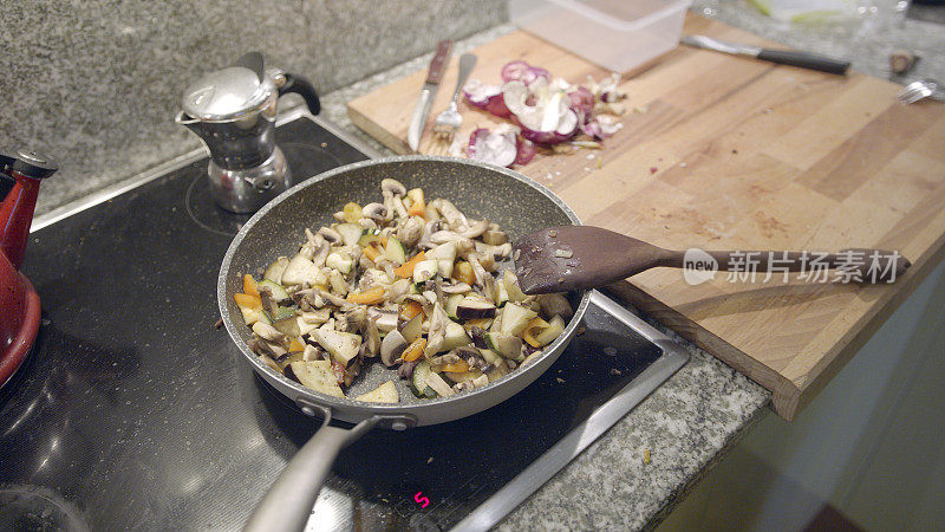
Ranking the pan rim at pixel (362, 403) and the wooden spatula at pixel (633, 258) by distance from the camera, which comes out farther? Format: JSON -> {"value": "wooden spatula"}
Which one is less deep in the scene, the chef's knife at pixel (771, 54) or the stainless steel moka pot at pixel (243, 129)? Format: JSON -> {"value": "stainless steel moka pot"}
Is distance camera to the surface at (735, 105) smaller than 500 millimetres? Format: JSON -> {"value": false}
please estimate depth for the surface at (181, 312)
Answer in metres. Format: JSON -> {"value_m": 0.726}
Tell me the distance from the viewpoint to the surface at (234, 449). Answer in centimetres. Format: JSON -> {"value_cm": 62.1}
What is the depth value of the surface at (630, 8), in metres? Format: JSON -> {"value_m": 1.028}
